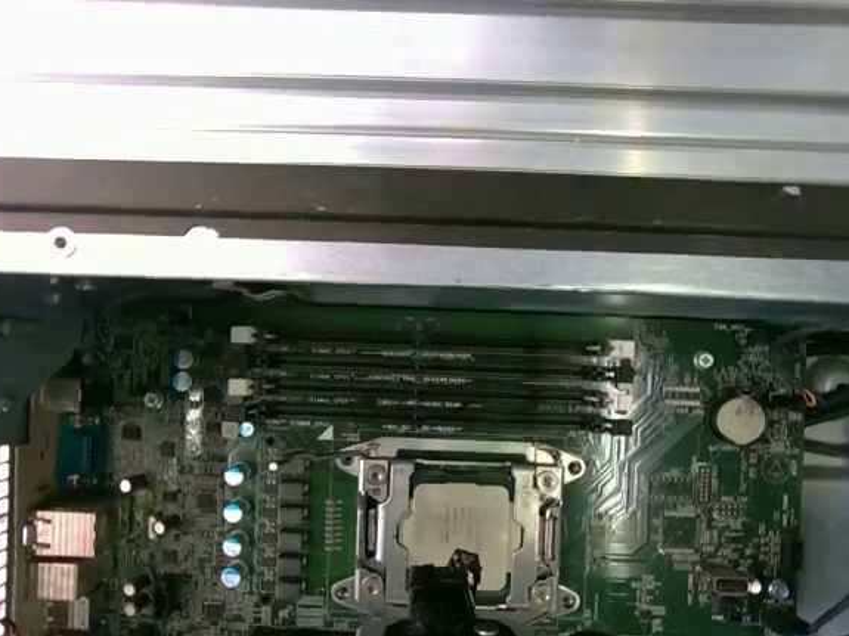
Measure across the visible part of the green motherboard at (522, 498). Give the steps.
Physical span ≈ 28.4 cm
Edge pixels: (117, 497), (799, 499)
Apparent span = √((799 - 117)² + (499 - 497)²) = 682 px
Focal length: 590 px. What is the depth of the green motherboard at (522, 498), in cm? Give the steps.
Distance = focal length × physical span / apparent span = 590 × 28.4 / 682 = 24.6 cm
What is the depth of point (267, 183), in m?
0.09
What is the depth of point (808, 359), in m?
0.26
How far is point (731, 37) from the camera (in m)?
0.26
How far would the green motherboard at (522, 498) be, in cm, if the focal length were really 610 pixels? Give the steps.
Distance = focal length × physical span / apparent span = 610 × 28.4 / 682 = 25.4 cm
